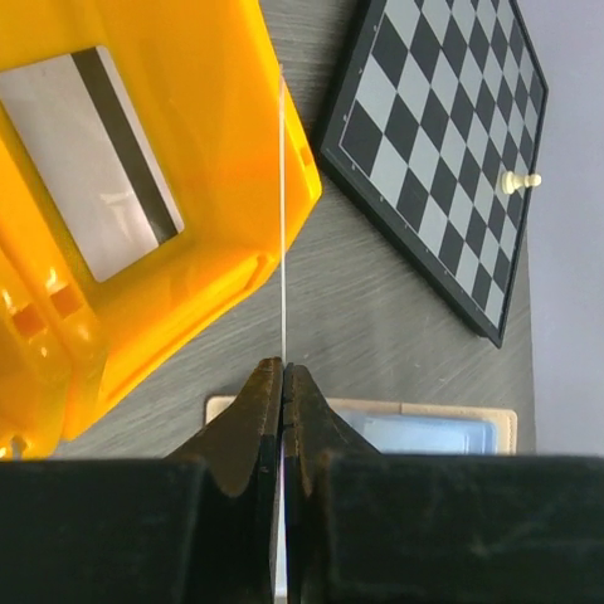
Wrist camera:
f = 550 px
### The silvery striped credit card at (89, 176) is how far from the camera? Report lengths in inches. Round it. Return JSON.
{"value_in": 9}

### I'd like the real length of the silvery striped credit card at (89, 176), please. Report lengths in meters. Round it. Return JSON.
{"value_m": 0.08}

